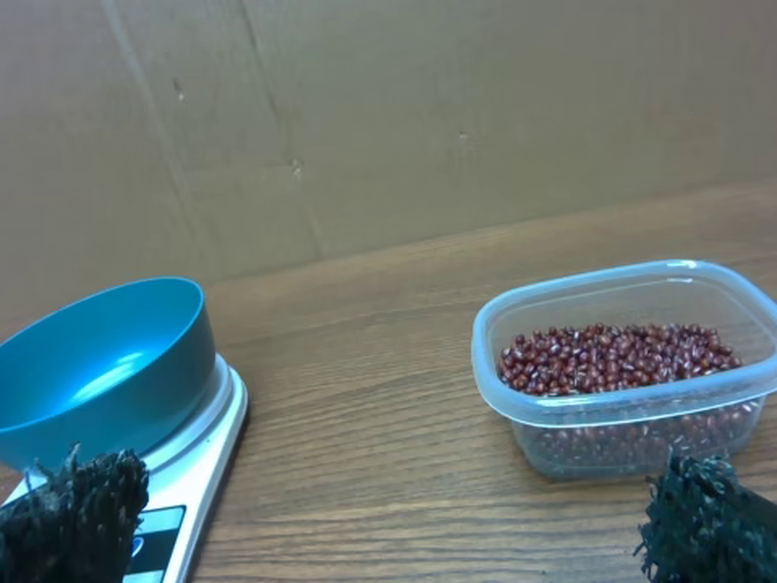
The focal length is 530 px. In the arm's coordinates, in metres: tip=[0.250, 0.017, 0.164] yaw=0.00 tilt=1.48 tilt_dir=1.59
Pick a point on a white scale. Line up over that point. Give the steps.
White scale: at (186, 462)
Where the gripper would land: below the image
Gap right in the image: about -0.183 m
Gap up in the image: about 0.176 m
Image right, in the arm's axes = (cos(yaw), sin(yaw)) = (cos(0.00), sin(0.00)) = (1.000, 0.000)
Image up, in the arm's axes = (-sin(yaw), cos(yaw)) = (0.000, 1.000)
Move = gap right * image right + gap up * image up = -0.183 * (1.000, 0.000) + 0.176 * (0.000, 1.000) = (-0.183, 0.176) m
Target = tip + move = (0.250, 0.017) + (-0.183, 0.176) = (0.067, 0.193) m
Distance to move = sqrt((-0.183)^2 + 0.176^2) = 0.254 m
Lined up before the move (within 0.02 m)? 0.254 >= 0.02, so no
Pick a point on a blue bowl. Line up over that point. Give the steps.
Blue bowl: at (107, 340)
Where the gripper would land: below the image
Gap right in the image: about -0.276 m
Gap up in the image: about 0.282 m
Image right, in the arm's axes = (cos(yaw), sin(yaw)) = (cos(0.00), sin(0.00)) = (1.000, 0.000)
Image up, in the arm's axes = (-sin(yaw), cos(yaw)) = (0.000, 1.000)
Move = gap right * image right + gap up * image up = -0.276 * (1.000, 0.000) + 0.282 * (0.000, 1.000) = (-0.276, 0.282) m
Target = tip + move = (0.250, 0.017) + (-0.276, 0.282) = (-0.026, 0.299) m
Distance to move = sqrt((-0.276)^2 + 0.282^2) = 0.395 m
Lined up before the move (within 0.02 m)? 0.395 >= 0.02, so no
